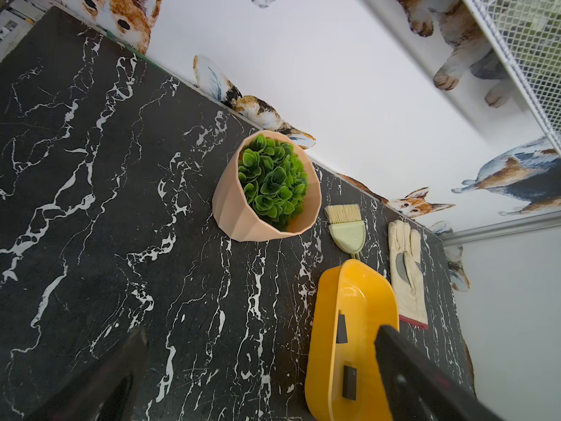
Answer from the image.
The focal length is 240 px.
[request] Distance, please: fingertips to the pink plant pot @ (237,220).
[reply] 20.7 cm
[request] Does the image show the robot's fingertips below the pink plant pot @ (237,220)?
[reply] yes
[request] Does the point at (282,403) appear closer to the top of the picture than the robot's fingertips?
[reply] no
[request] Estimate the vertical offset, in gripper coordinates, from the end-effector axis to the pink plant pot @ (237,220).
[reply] down by 6.1 cm
